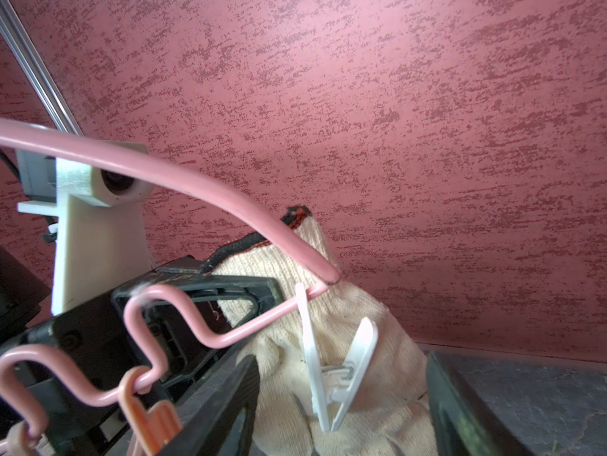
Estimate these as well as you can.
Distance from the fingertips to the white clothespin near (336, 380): 43 mm.
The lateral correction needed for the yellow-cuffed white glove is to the right.
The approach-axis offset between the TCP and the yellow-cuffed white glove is 31 mm.
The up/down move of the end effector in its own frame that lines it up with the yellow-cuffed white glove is 95 mm down.
